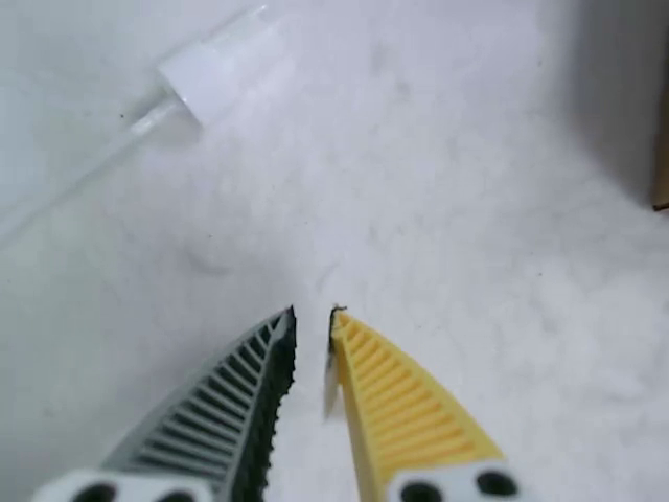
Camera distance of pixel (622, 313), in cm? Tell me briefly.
Roughly 16.5 centimetres.
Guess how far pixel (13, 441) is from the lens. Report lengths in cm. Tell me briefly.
Roughly 15.7 centimetres.
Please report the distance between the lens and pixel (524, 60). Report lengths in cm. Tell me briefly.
Pixel (524, 60) sits about 18.7 centimetres away.
